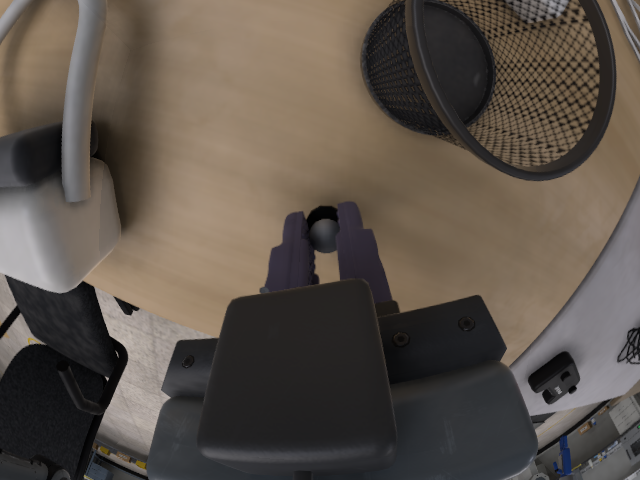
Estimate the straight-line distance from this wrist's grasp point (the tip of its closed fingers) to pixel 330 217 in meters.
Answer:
0.008

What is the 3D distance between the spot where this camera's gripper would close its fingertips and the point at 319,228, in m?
0.01

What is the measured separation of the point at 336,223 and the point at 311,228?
1.4 centimetres

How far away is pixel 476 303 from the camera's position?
0.07 metres

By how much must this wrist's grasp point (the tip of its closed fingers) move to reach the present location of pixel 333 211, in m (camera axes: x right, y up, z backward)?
(0.005, 0.009, -0.003)

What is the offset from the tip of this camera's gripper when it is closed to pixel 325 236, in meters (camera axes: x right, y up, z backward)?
(0.000, -0.005, 0.015)

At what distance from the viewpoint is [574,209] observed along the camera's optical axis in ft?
0.56

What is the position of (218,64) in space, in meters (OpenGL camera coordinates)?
(-0.059, 0.101, -0.133)

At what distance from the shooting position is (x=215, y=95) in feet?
0.47

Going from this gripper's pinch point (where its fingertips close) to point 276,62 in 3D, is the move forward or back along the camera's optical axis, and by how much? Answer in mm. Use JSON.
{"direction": "back", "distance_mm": 24}

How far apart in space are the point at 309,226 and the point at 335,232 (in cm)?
2.5

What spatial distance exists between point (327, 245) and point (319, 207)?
27 mm

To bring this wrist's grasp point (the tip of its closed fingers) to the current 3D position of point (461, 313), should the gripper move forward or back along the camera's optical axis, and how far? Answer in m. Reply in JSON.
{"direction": "back", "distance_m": 0.092}

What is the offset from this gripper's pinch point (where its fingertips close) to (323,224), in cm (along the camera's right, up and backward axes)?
(-0.1, 0.1, 1.2)

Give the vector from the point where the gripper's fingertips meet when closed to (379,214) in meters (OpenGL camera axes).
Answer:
(0.035, 0.010, -0.020)

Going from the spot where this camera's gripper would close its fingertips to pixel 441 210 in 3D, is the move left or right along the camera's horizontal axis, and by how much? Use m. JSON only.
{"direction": "right", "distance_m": 0.079}

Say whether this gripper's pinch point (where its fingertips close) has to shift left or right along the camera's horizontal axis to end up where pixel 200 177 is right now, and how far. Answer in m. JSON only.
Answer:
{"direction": "left", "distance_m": 0.080}

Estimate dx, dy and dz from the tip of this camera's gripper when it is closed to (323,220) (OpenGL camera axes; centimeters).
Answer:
(-0.1, 0.3, 0.9)

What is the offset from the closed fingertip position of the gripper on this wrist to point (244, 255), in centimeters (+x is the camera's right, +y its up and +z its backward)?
(-5.7, -1.8, -3.6)

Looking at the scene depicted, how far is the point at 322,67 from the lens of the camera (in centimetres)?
13.6
